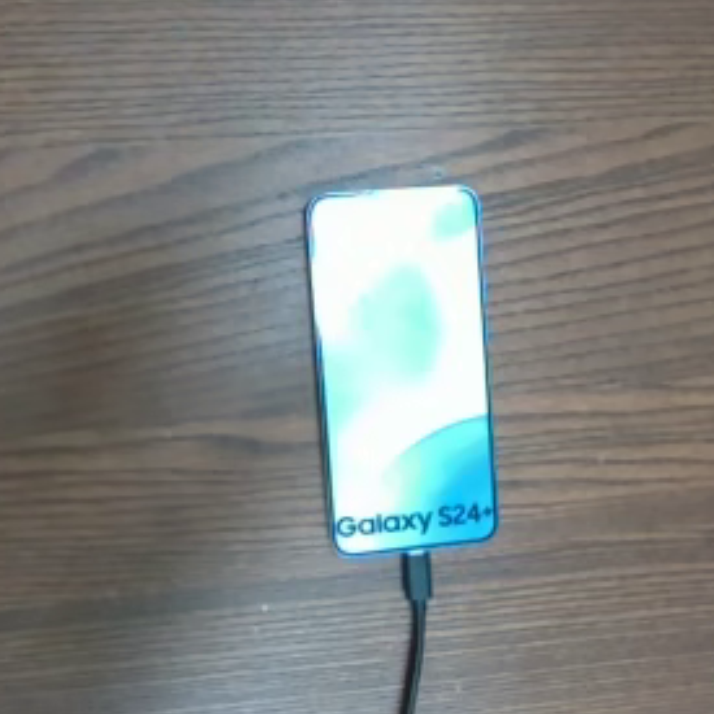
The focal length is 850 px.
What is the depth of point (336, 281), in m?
0.363
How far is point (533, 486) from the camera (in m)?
0.389
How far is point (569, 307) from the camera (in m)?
0.388
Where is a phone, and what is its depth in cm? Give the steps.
Position in the image: (398, 292)
Edge pixels: (391, 192), (415, 549)
Size in pixels = √((415 − 391)² + (549 − 192)²) = 358 px
Real size ≈ 15.7 cm
Depth = focal length × real size ÷ size in pixels = 850 × 15.7 ÷ 358 = 37.3 cm
